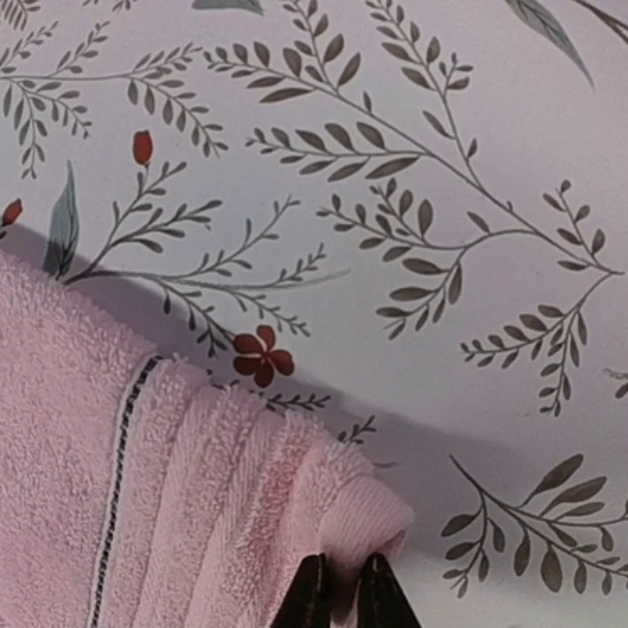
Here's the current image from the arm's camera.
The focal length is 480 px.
The gripper's remaining advance to be level with the pink towel seen at [109, 510] is 18 mm.
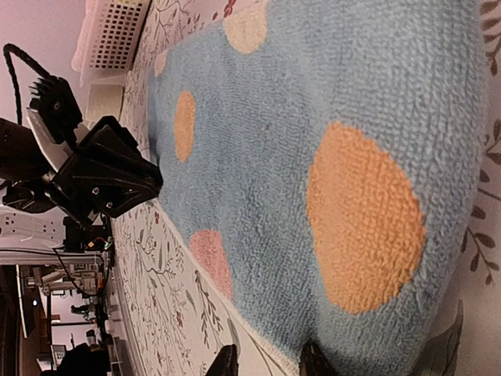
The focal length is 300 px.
The gripper's remaining advance to be level with the blue towel seen at [317, 124] is 27 mm.
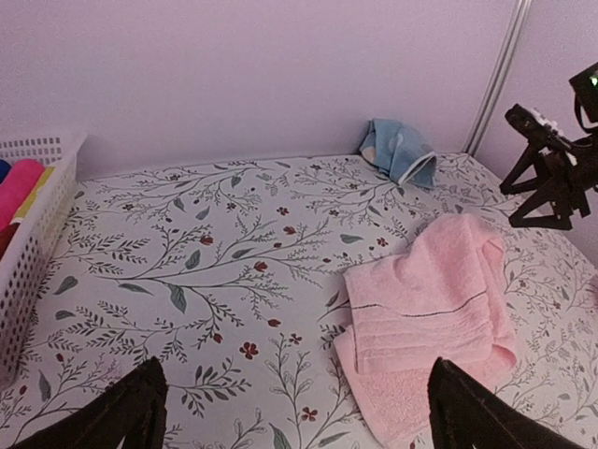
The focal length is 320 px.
The gripper's remaining advance to be level with the pink roll seen at [25, 182] is 214 mm.
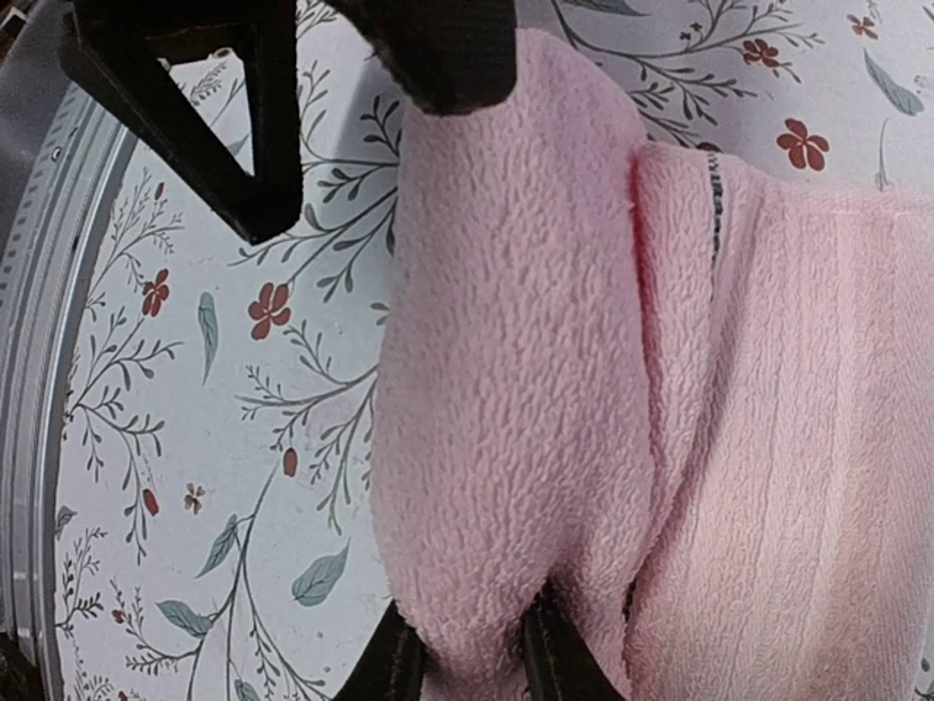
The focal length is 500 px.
The gripper's remaining advance to be level with the pink towel seen at [657, 371] is 18 mm.
